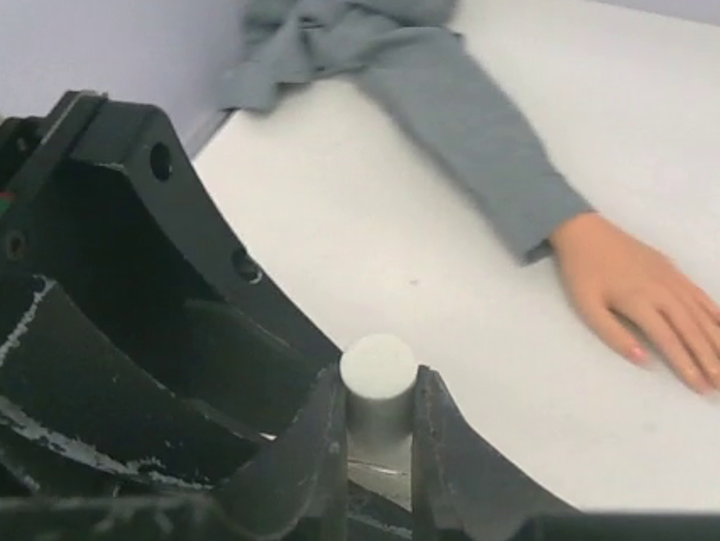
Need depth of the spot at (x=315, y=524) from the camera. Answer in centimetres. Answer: 6.9 centimetres
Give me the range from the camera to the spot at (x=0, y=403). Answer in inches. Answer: 3.8 inches
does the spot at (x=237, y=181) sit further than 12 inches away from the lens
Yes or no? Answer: yes
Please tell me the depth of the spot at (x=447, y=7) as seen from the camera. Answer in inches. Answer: 28.8 inches
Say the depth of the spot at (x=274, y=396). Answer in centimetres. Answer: 17.2 centimetres
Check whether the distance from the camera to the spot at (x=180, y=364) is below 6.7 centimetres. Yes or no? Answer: no
